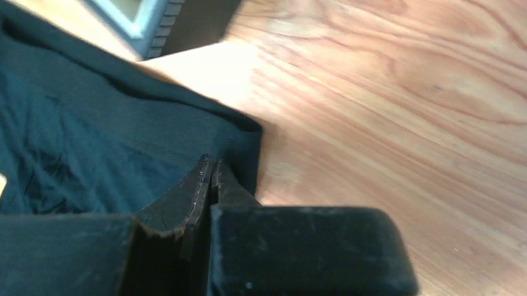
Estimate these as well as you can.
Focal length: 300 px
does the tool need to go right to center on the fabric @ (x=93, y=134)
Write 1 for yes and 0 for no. 0
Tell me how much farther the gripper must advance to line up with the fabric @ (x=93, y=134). Around 44 mm forward.
